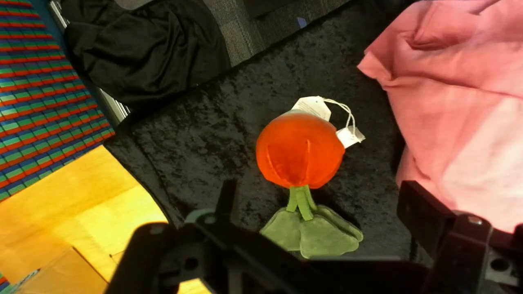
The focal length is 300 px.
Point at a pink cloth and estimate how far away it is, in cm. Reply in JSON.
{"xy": [443, 58], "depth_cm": 22.2}
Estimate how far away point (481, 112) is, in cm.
21.2
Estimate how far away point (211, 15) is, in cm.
112.2
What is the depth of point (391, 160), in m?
0.320
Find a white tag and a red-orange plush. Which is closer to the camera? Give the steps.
White tag: at (311, 104), depth ≈ 31.0 cm
Red-orange plush: at (300, 150), depth ≈ 26.4 cm
Depths: 26.4 < 31.0
Answer: red-orange plush
